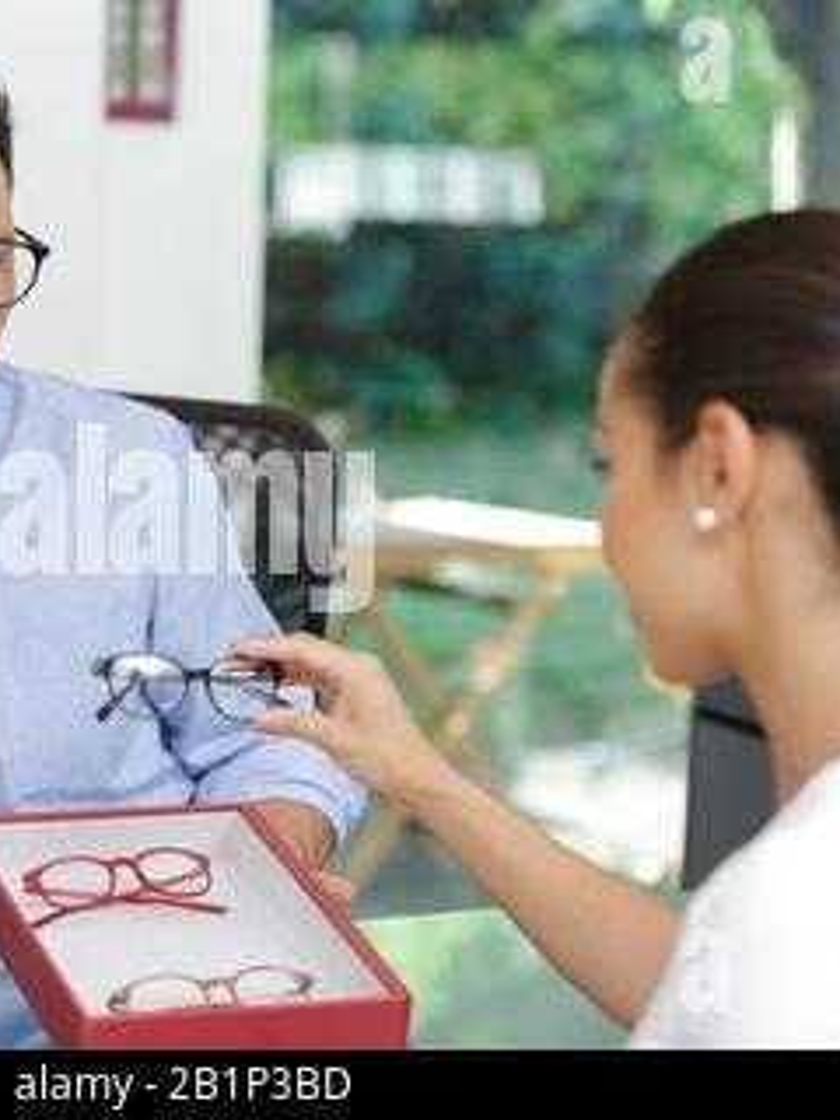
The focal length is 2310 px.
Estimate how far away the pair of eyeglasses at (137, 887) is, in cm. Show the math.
Edges: (23, 893), (214, 878)
Actual size ≈ 12.1 cm
Apparent size = √((214 − 23)² + (893 − 878)²) = 192 px
Depth = focal length × actual size / apparent size = 2310 × 12.1 / 192 = 145.6 cm
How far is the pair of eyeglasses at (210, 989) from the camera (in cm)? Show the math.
Edges: (108, 996), (314, 980)
Actual size ≈ 11.8 cm
Apparent size = √((314 − 108)² + (996 − 980)²) = 207 px
Depth = focal length × actual size / apparent size = 2310 × 11.8 / 207 = 131.7 cm
